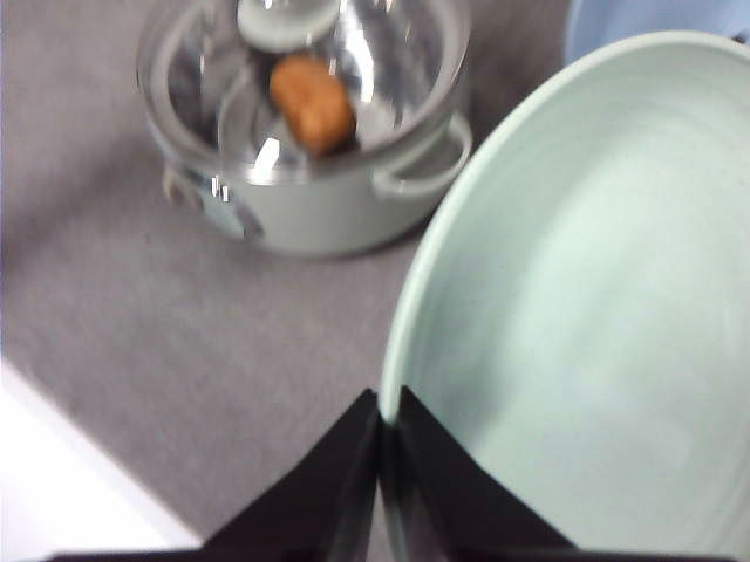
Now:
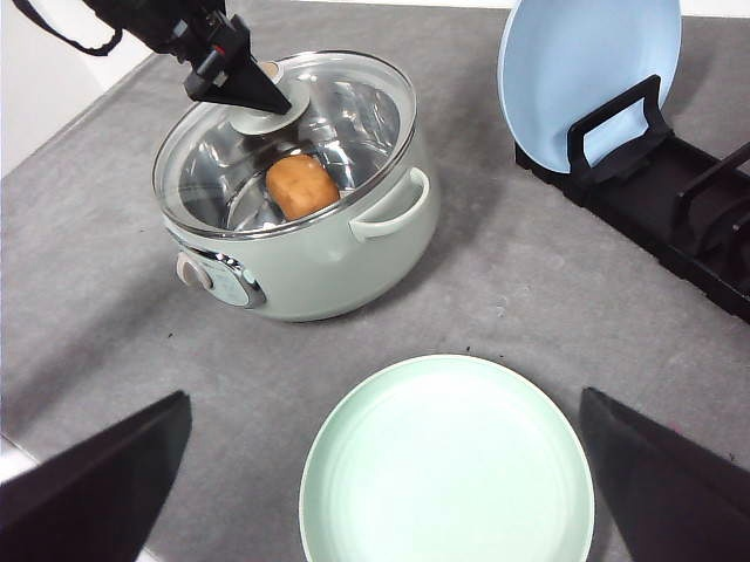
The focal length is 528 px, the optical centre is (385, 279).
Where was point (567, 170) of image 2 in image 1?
hidden
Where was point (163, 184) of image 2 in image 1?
[149, 82]
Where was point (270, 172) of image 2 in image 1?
[275, 80]
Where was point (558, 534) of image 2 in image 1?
hidden
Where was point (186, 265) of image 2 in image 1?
[174, 187]
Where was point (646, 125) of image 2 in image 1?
hidden
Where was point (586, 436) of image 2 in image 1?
on the gripper
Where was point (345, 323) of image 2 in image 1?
[343, 261]
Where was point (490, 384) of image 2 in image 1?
hidden
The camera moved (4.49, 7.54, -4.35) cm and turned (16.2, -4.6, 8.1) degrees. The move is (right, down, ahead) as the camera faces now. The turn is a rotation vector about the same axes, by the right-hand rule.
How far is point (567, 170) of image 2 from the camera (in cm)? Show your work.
Match in image 1: hidden, so can't triangulate
Depth ~ 50.6 cm
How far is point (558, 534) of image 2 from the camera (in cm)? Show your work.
Match in image 1: hidden, so can't triangulate
Depth ~ 34.3 cm
